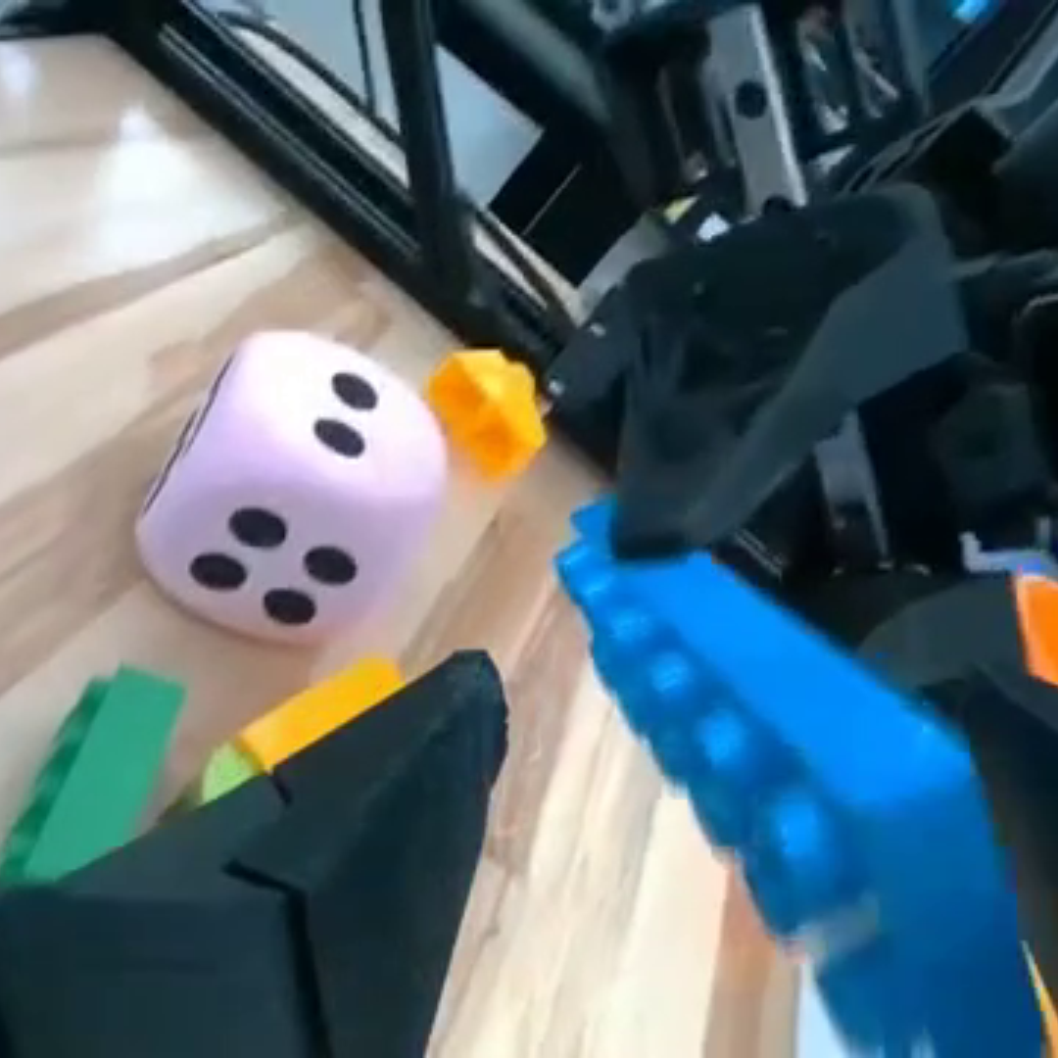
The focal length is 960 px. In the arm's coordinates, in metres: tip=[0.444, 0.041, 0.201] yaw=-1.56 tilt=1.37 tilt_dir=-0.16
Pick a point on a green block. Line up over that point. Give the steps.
Green block: pixel (89, 797)
Where the gripper would land: (734, 695)
Offset right in the picture ~ -0.041 m
Offset up in the picture ~ 0.074 m (as if seen from straight overhead; perspective puts the point's pixel below the landing spot)
Picture right, in the arm's axes = (cos(yaw), sin(yaw)) = (cos(-1.56), sin(-1.56)) = (0.011, -1.000)
Picture up, in the arm's axes = (-sin(yaw), cos(yaw)) = (1.000, 0.011)
Move = offset right * picture right + offset up * picture up = -0.041 * (0.011, -1.000) + 0.074 * (1.000, 0.011) = (0.074, 0.042) m
Goal = tip + move = (0.444, 0.041) + (0.074, 0.042) = (0.518, 0.083) m
Distance to move = sqrt(0.074**2 + 0.042**2) = 0.085 m
Lined up before the move (within 0.02 m)? 0.085 >= 0.02, so no
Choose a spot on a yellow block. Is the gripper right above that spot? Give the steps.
Yellow block: pixel (324, 700)
Where the gripper would land: (734, 695)
Offset right in the picture ~ 0.004 m
Offset up in the picture ~ 0.133 m
Picture right, in the arm's axes = (cos(yaw), sin(yaw)) = (cos(-1.56), sin(-1.56)) = (0.011, -1.000)
Picture up, in the arm's axes = (-sin(yaw), cos(yaw)) = (1.000, 0.011)
Move = offset right * picture right + offset up * picture up = 0.004 * (0.011, -1.000) + 0.133 * (1.000, 0.011) = (0.133, -0.003) m
Goal = tip + move = (0.444, 0.041) + (0.133, -0.003) = (0.577, 0.038) m
Distance to move = sqrt(0.133**2 + (-0.003)**2) = 0.133 m
Lined up (within 0.02 m)? 0.133 >= 0.02, so no
